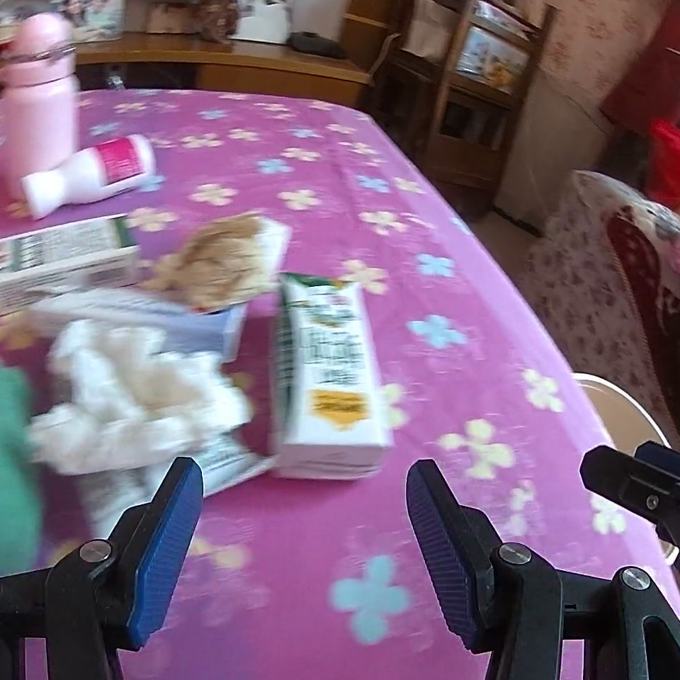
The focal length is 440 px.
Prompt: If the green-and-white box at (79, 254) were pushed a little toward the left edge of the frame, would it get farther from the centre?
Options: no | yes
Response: yes

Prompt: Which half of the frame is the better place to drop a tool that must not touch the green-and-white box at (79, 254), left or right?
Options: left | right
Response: right

